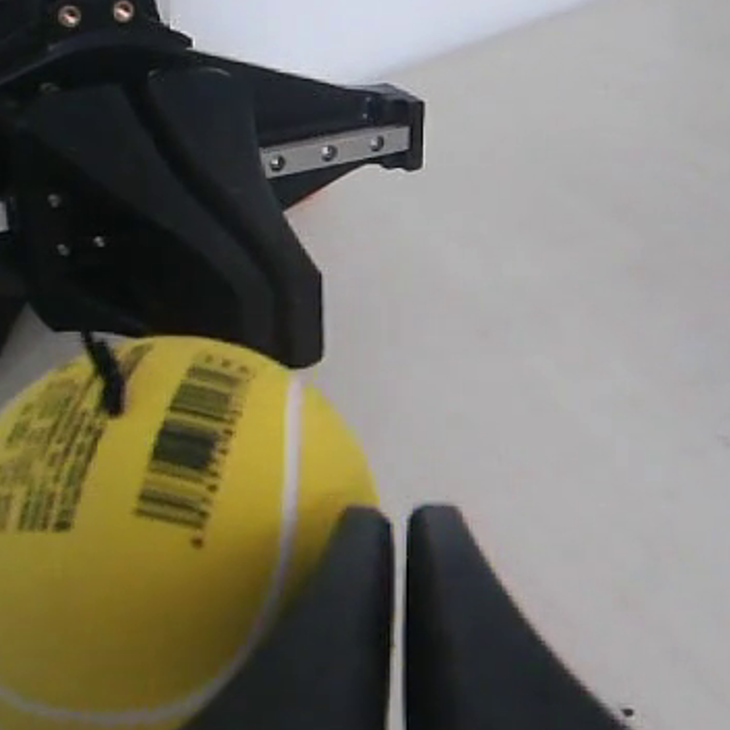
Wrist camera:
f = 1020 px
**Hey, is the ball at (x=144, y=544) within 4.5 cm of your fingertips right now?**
yes

